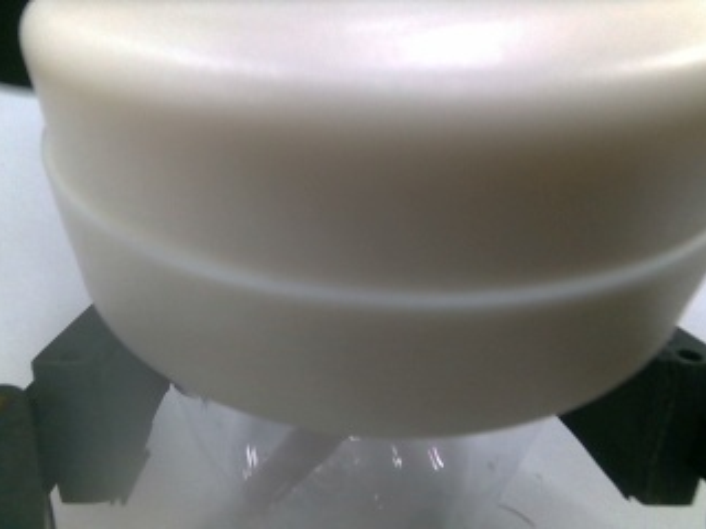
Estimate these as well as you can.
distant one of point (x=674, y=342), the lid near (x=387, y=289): point (x=674, y=342)
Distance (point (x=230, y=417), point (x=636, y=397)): 10.1 cm
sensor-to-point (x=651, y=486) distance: 7.8 cm
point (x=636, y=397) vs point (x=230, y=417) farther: point (x=230, y=417)
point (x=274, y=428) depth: 13.5 cm
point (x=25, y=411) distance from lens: 5.9 cm
